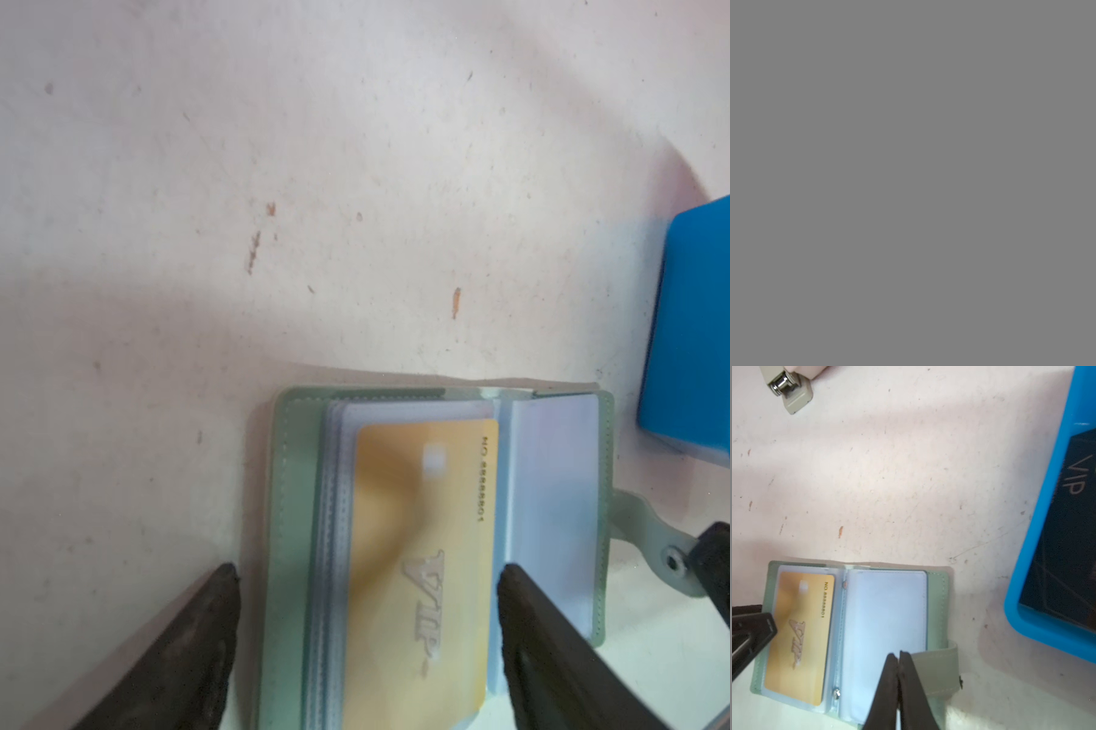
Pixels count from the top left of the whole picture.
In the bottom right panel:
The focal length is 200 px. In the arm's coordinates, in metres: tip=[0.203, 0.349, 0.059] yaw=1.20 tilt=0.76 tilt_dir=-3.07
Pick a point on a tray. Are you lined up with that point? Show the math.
Tray: at (1029, 555)
Going straight down, the gripper lands at: (916, 643)
Error right in the image ≈ 0.062 m
Error up in the image ≈ 0.045 m
Image right, in the arm's axes = (cos(yaw), sin(yaw)) = (cos(1.20), sin(1.20)) = (0.362, 0.932)
Image up, in the arm's axes = (-sin(yaw), cos(yaw)) = (-0.932, 0.362)
Move = error right × image right + error up × image up = 0.062 × (0.362, 0.932) + 0.045 × (-0.932, 0.362) = (-0.019, 0.074) m
Goal = tip + move = (0.203, 0.349) + (-0.019, 0.074) = (0.184, 0.423) m
Distance to move = √((-0.019)² + 0.074²) = 0.076 m
Lined up (within 0.02 m)? 0.076 ≥ 0.02, so no
